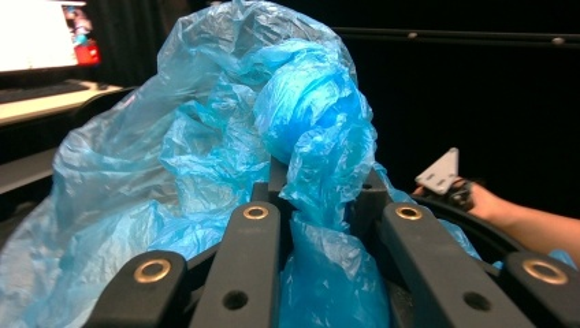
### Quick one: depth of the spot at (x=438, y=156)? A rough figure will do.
That's 1.2 m.

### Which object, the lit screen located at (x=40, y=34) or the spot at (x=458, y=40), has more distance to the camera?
The lit screen located at (x=40, y=34), by depth.

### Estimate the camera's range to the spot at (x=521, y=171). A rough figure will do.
About 1.1 m from the camera.

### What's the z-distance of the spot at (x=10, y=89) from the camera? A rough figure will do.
Roughly 1.6 m.

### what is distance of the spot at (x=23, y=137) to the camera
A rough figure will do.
Its depth is about 1.8 m.

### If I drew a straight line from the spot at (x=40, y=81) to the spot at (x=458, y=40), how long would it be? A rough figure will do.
2.1 m or so.

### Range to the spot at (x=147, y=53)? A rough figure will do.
Maybe 2.3 m.

